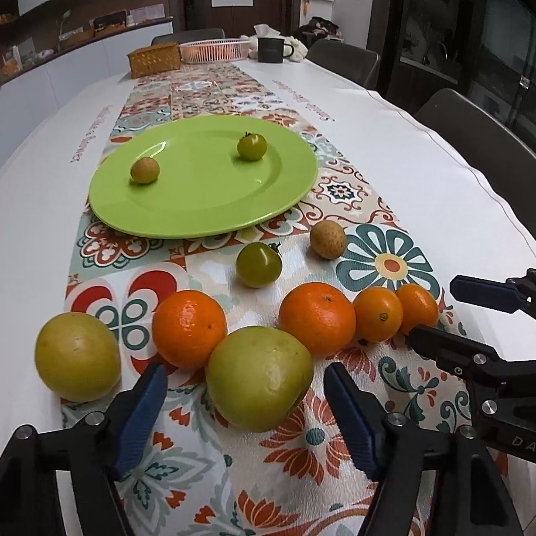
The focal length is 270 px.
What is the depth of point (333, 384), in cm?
10.2
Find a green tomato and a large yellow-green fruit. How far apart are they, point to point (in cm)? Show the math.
Green tomato: pixel (259, 262), depth ≈ 15.7 cm
Large yellow-green fruit: pixel (77, 353), depth ≈ 10.8 cm
Gap in the image plane ≈ 10.0 cm
Depth gap = 15.7 - 10.8 = 4.9 cm
Straight-line distance = √(gap in the image plane² + depth gap²) = √(10.0² + 4.9²) = 11.1 cm
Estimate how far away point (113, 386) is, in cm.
12.6
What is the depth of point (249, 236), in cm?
19.7
